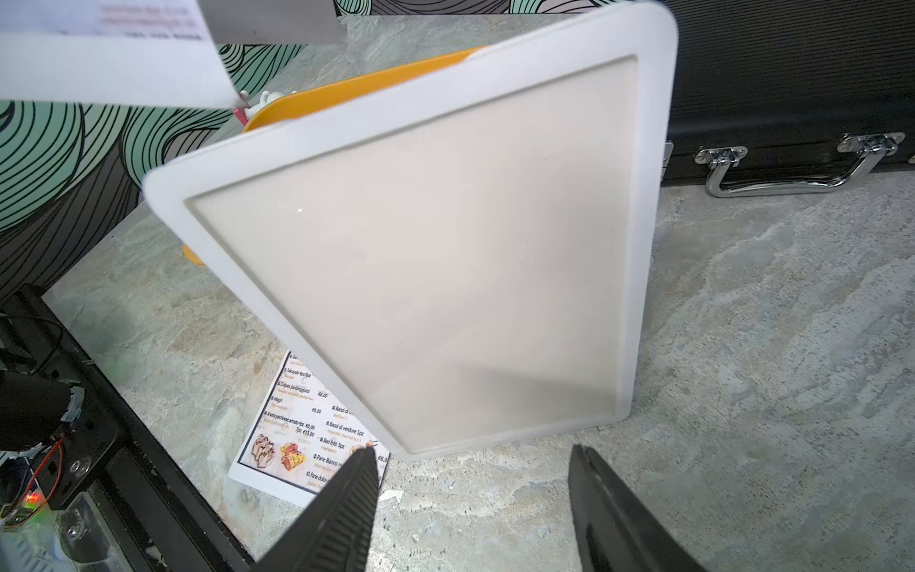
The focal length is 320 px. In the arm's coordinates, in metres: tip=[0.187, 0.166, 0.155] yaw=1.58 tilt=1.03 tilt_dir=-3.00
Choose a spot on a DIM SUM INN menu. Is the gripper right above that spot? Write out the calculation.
DIM SUM INN menu: at (296, 434)
Going straight down, the gripper lands at: (511, 484)
Error right in the image ≈ -0.179 m
Error up in the image ≈ 0.034 m
Image right, in the arm's axes = (cos(yaw), sin(yaw)) = (cos(1.58), sin(1.58)) = (-0.009, 1.000)
Image up, in the arm's axes = (-sin(yaw), cos(yaw)) = (-1.000, -0.009)
Move = error right * image right + error up * image up = -0.179 * (-0.009, 1.000) + 0.034 * (-1.000, -0.009) = (-0.032, -0.179) m
New position = tip + move = (0.187, 0.166) + (-0.032, -0.179) = (0.155, -0.013) m
Length of the move = sqrt((-0.032)^2 + (-0.179)^2) = 0.182 m
Lined up (within 0.02 m)? 0.182 >= 0.02, so no
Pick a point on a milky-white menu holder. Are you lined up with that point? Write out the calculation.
Milky-white menu holder: at (446, 249)
Going straight down, the gripper lands at: (511, 484)
Error right in the image ≈ -0.005 m
Error up in the image ≈ 0.068 m
Image right, in the arm's axes = (cos(yaw), sin(yaw)) = (cos(1.58), sin(1.58)) = (-0.009, 1.000)
Image up, in the arm's axes = (-sin(yaw), cos(yaw)) = (-1.000, -0.009)
Move = error right * image right + error up * image up = -0.005 * (-0.009, 1.000) + 0.068 * (-1.000, -0.009) = (-0.068, -0.006) m
New position = tip + move = (0.187, 0.166) + (-0.068, -0.006) = (0.119, 0.160) m
Length of the move = sqrt((-0.068)^2 + (-0.006)^2) = 0.068 m
Lined up (within 0.02 m)? 0.068 >= 0.02, so no
